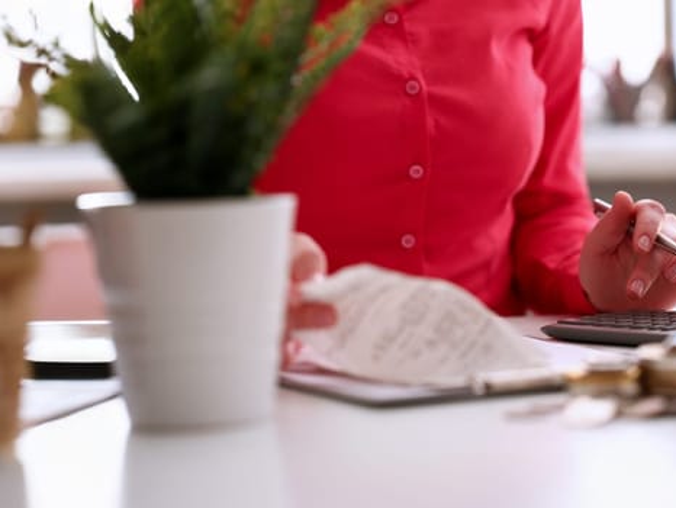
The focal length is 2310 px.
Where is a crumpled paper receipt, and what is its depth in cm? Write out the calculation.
Position in the image: (409, 331)
Endpoints: (296, 331), (546, 354)
Size in pixels = sqrt((546 - 296)^2 + (354 - 331)^2) = 251 px
Physical size: about 13.9 cm
Depth = focal length * physical size / size in pixels = 2310 * 13.9 / 251 = 127.9 cm
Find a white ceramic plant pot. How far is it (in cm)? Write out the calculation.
Position in the image: (193, 304)
Endpoints: (179, 202), (211, 423)
Size in pixels = sqrt((211 - 179)^2 + (423 - 202)^2) = 223 px
Physical size: about 11.4 cm
Depth = focal length * physical size / size in pixels = 2310 * 11.4 / 223 = 118.1 cm
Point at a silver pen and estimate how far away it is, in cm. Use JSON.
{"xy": [657, 238], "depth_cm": 158.1}
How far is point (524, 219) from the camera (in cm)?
203.8
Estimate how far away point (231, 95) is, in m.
1.147
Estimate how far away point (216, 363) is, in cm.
119.0
